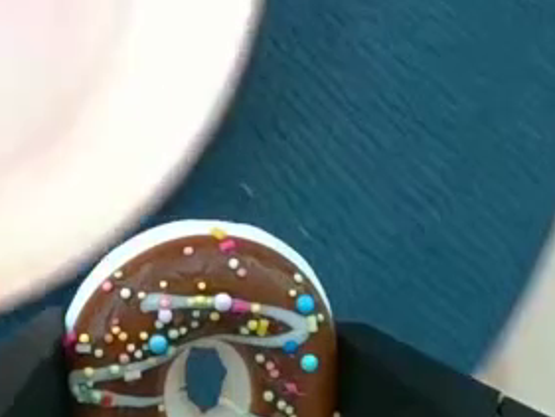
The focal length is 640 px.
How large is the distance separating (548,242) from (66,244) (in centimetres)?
13.8

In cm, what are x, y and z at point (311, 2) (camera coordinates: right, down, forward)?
(0.8, -5.6, 18.3)

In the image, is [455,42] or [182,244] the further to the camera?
[455,42]

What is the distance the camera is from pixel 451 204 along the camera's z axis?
19.3cm

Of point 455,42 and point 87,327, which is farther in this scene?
point 455,42

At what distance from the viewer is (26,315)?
163 millimetres

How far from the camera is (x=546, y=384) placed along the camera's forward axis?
205 millimetres

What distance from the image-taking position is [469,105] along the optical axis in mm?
195

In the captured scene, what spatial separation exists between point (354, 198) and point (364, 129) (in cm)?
1.9

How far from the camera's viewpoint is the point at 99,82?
0.158 meters

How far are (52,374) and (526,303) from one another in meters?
0.159

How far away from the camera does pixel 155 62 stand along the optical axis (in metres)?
0.157

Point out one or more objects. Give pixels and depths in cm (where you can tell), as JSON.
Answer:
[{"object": "brown donut", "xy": [198, 386]}, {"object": "pink plate", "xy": [62, 103], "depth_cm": 15.7}, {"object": "mat", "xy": [437, 85], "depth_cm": 19.2}]

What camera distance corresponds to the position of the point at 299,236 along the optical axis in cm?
18.0

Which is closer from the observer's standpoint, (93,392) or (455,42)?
(93,392)

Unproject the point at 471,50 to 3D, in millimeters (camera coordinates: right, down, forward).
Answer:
(53, -44, 195)

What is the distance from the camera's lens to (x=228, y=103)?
0.580 feet

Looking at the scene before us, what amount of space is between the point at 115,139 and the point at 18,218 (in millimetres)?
30
